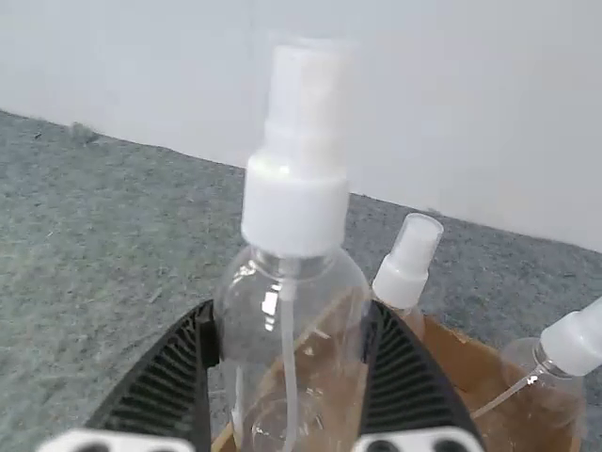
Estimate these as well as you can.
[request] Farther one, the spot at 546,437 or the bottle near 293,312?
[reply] Comparing the spot at 546,437 with the bottle near 293,312, the object at greater depth is the spot at 546,437.
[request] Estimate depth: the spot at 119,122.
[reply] From the lens, the spot at 119,122 is about 593 millimetres away.
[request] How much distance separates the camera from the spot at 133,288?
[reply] The photo places the spot at 133,288 at a depth of 394 millimetres.
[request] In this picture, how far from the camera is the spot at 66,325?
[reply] The camera sees the spot at 66,325 at a depth of 359 millimetres.
